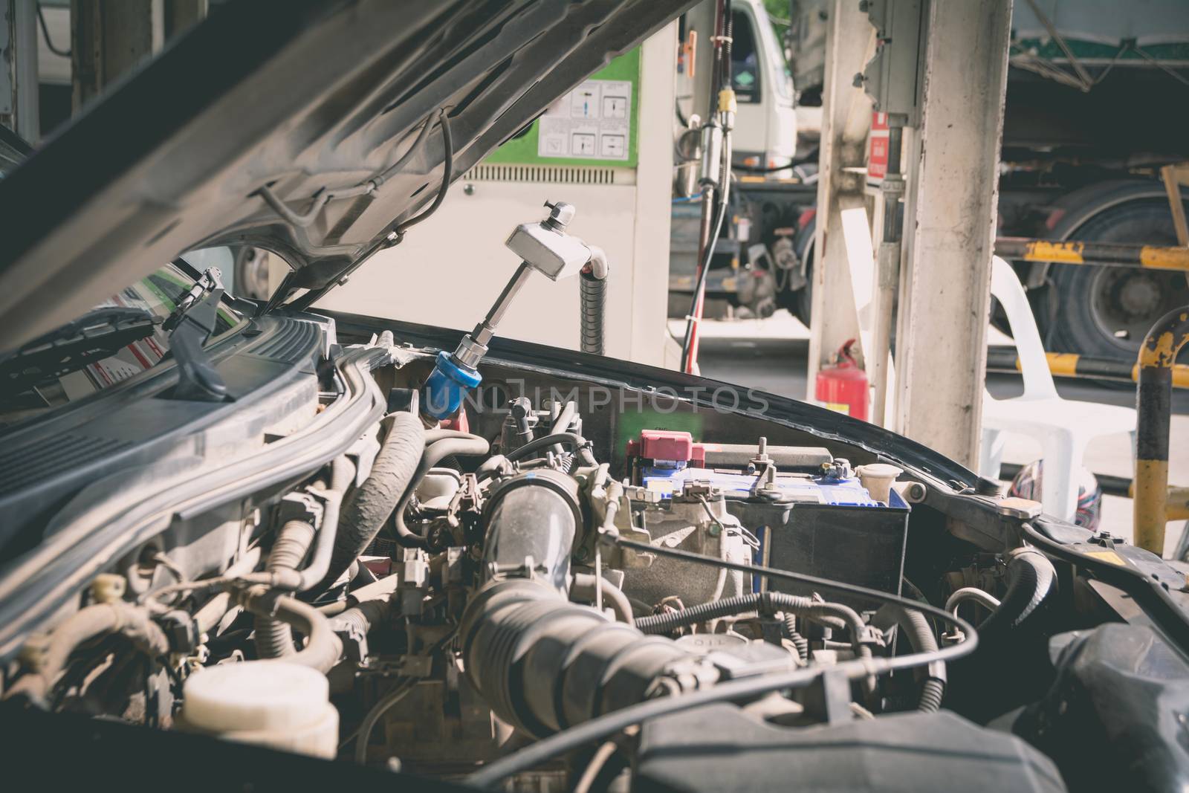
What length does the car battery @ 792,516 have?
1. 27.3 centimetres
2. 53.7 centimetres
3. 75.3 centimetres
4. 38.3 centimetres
1
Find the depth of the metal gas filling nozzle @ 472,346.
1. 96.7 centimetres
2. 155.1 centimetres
2
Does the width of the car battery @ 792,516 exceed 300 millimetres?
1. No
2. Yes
1
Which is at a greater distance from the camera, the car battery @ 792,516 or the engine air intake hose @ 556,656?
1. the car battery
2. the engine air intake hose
1
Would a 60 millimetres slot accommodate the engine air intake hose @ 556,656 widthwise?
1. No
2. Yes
1
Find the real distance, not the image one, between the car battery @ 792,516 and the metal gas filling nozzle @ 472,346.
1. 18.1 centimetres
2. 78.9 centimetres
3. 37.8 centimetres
3
